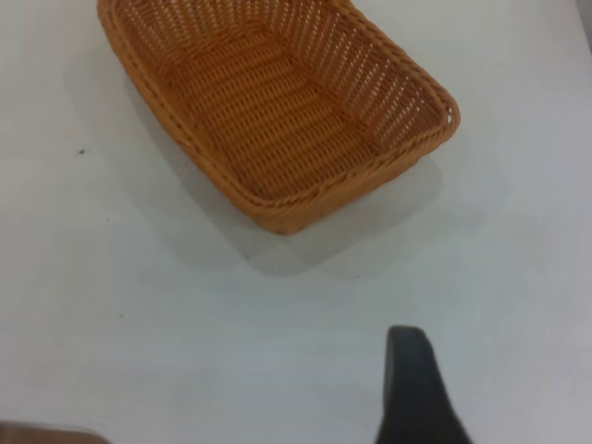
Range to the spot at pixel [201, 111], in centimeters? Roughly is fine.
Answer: The spot at pixel [201, 111] sits about 53 cm away.
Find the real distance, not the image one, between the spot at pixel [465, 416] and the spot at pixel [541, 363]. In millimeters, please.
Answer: Roughly 75 mm.
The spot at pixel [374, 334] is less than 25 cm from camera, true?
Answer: No
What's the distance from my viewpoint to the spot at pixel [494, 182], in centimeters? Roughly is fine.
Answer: 51 cm, roughly.
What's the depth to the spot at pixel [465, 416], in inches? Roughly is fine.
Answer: The camera is 16 in from the spot at pixel [465, 416].
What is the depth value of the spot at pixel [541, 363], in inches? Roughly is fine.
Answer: Roughly 17 in from the viewpoint.
